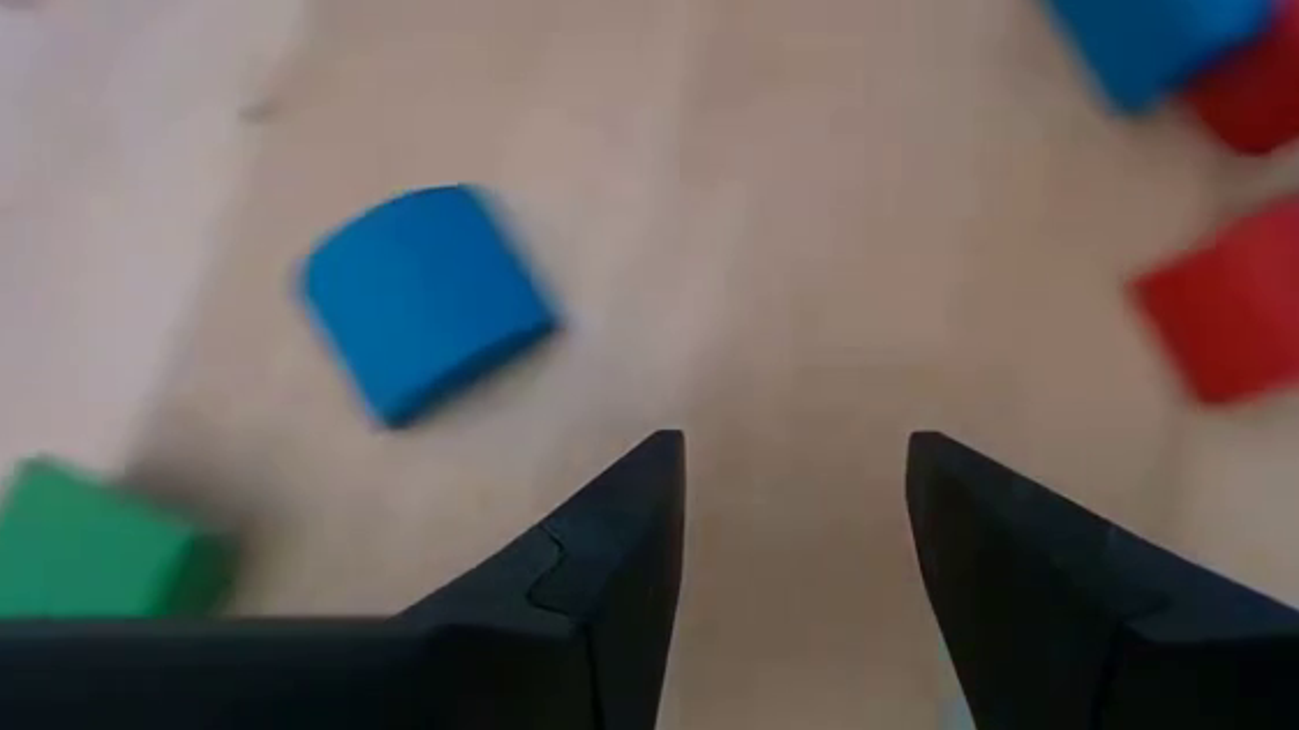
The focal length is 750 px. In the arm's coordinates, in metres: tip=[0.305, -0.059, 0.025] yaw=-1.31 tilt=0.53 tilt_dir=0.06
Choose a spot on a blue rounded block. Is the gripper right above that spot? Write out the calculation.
Blue rounded block: at (428, 296)
Where the gripper would land: (758, 474)
Error right in the picture: about -0.056 m
Error up in the picture: about 0.028 m
Picture right, in the arm's axes = (cos(yaw), sin(yaw)) = (cos(-1.31), sin(-1.31)) = (0.258, -0.966)
Picture up, in the arm's axes = (-sin(yaw), cos(yaw)) = (0.966, 0.258)
Move = error right * picture right + error up * picture up = -0.056 * (0.258, -0.966) + 0.028 * (0.966, 0.258) = (0.013, 0.061) m
Goal = tip + move = (0.305, -0.059) + (0.013, 0.061) = (0.318, 0.002) m
Length of the move = sqrt(0.013^2 + 0.061^2) = 0.062 m
Lined up (within 0.02 m)? 0.062 >= 0.02, so no
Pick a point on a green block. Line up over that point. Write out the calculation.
Green block: at (82, 544)
Where the gripper would land: (758, 474)
Error right in the picture: about -0.105 m
Error up in the picture: about -0.009 m
Picture right, in the arm's axes = (cos(yaw), sin(yaw)) = (cos(-1.31), sin(-1.31)) = (0.258, -0.966)
Picture up, in the arm's axes = (-sin(yaw), cos(yaw)) = (0.966, 0.258)
Move = error right * picture right + error up * picture up = -0.105 * (0.258, -0.966) + (-0.009) * (0.966, 0.258) = (-0.036, 0.099) m
Goal = tip + move = (0.305, -0.059) + (-0.036, 0.099) = (0.269, 0.040) m
Length of the move = sqrt((-0.036)^2 + 0.099^2) = 0.105 m
Lined up before moving (within 0.02 m)? 0.105 >= 0.02, so no
